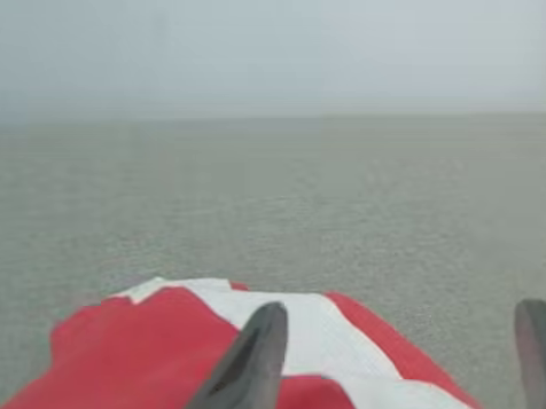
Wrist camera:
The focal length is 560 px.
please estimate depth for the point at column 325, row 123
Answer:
44.1cm
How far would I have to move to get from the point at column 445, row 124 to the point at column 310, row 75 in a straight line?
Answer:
17.7cm
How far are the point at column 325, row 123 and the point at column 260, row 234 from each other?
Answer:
15.1cm
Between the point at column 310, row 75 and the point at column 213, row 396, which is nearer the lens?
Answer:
the point at column 213, row 396
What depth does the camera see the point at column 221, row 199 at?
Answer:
34.2cm
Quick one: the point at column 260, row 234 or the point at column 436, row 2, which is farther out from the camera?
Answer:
the point at column 436, row 2
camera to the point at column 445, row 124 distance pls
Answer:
47.6cm
